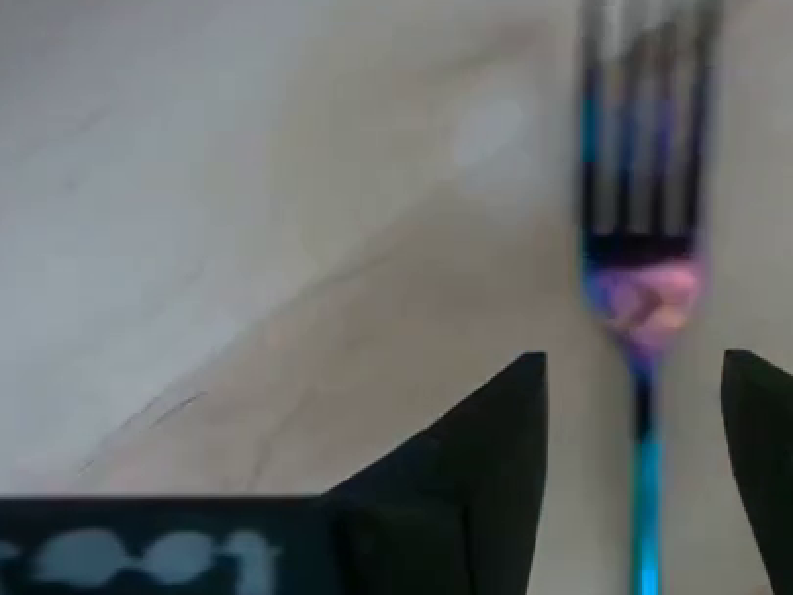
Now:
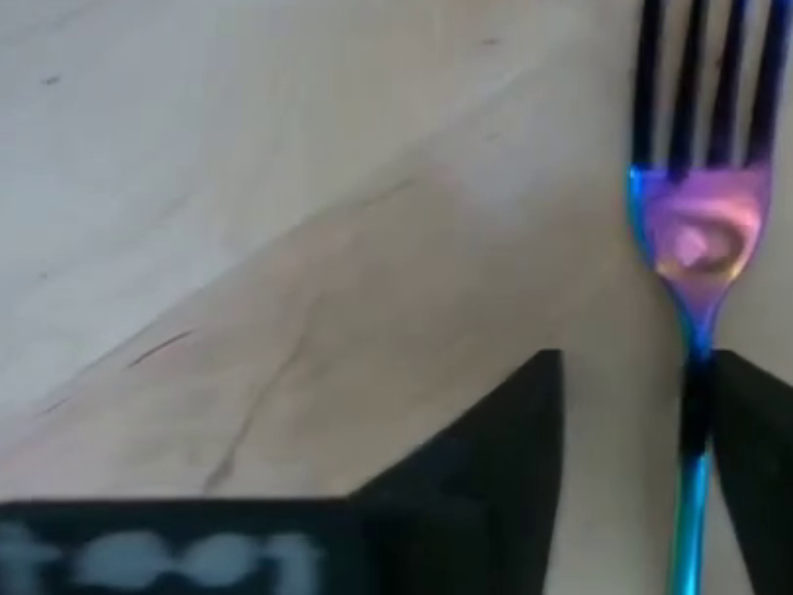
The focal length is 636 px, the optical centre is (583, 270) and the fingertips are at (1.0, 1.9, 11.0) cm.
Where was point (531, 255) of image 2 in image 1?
[501, 314]
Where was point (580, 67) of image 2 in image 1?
[537, 145]
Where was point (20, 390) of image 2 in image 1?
[55, 450]
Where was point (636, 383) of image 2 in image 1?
[596, 420]
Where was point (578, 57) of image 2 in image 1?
[533, 138]
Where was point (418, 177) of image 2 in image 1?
[399, 247]
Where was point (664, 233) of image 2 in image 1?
[615, 292]
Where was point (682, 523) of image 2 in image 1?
[638, 528]
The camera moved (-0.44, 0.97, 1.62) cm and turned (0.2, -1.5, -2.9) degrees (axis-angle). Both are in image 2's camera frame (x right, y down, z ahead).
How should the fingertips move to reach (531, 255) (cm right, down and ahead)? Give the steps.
In image 1: (501, 314)
Lens distortion: small
With the camera's turn undone = (501, 314) rotated by (-0.2, 1.5, 2.9) degrees = (516, 312)
Parallax in y = 312 - 255 = 57 px
Pixels from centre = 312 - 270 = 42 px
Depth = (focal length * move down - pixels from centre * move ahead) / parallax = (636 * 0.97 - 42 * 1.62) / 57 = (616.92 - 68.04) / 57 = 548.88 / 57 = 9.6 cm
Right of the camera = (x - centre x) * depth / focal length = (531 - 583) * 9.6 / 636 = -0.8 cm
Down from the camera = (y - centre y) * depth / focal length = (255 - 270) * 9.6 / 636 = -0.2 cm
Offset = (right, down, depth) - fingertips = (-0.8, -0.2, 9.6) - (1.0, 1.9, 11.0) = (-1.8, -2.1, -1.4) cm
Between the fingers? no
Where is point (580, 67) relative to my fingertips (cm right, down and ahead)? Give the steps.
In image 1: (537, 145)
Lens distortion: small
With the camera's turn undone = (537, 145) rotated by (-0.2, 1.5, 2.9) degrees = (560, 146)
Parallax in y = 146 - 67 = 79 px
Pixels from centre = 146 - 270 = -124 px
Depth = (focal length * move down - pixels from centre * move ahead) / parallax = (636 * 0.97 - (-124) * 1.62) / 79 = (616.92 - (-200.88)) / 79 = 817.8 / 79 = 10.4 cm
Right of the camera = (x - centre x) * depth / focal length = (580 - 583) * 10.4 / 636 = 0.0 cm
Down from the camera = (y - centre y) * depth / focal length = (67 - 270) * 10.4 / 636 = -3.3 cm
Offset = (right, down, depth) - fingertips = (0.0, -3.3, 10.4) - (1.0, 1.9, 11.0) = (-1.0, -5.2, -0.6) cm
Between the fingers? no
